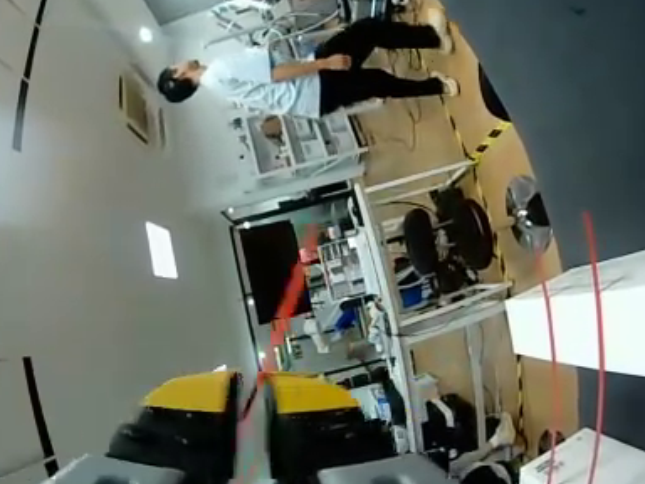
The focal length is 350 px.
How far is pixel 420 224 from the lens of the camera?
163.7cm

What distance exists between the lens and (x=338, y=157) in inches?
177.52

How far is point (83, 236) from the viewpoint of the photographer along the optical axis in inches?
84.68

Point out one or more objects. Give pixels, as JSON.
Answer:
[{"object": "red tape strand", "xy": [289, 303]}]

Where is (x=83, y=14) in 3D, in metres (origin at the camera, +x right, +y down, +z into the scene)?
(-2.327, -2.338, 2.425)

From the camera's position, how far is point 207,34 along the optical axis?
15.639 ft

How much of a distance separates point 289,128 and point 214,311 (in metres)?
2.760

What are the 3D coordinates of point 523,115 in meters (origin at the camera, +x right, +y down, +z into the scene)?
(0.262, -0.150, 0.376)

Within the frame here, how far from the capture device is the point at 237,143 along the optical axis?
4.800 m

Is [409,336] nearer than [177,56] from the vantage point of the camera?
Yes

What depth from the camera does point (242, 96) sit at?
1601mm

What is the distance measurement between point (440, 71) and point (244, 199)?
359.1 cm

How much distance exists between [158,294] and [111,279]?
2.701 ft

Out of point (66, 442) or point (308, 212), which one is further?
point (308, 212)

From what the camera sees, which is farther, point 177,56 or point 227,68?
point 177,56

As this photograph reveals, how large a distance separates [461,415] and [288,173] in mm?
3655

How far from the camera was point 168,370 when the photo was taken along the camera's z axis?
119.67 inches

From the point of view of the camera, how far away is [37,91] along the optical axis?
173.9cm
